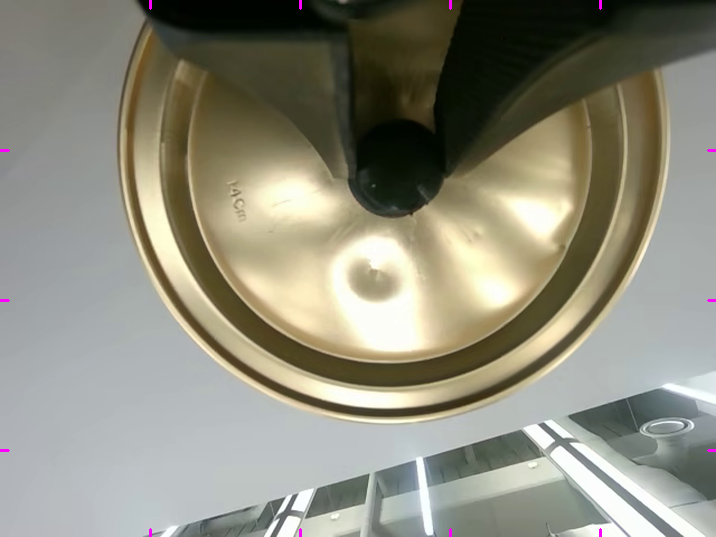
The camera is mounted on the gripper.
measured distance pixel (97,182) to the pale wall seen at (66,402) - 0.220m
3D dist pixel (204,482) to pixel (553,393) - 0.359m
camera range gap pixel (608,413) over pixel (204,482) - 2.251m
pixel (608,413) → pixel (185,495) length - 2.944m
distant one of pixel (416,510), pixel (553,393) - Pixel (416,510)
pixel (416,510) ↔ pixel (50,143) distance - 3.056m
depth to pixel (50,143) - 0.442m
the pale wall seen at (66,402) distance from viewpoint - 0.427m
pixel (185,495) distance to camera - 0.447m
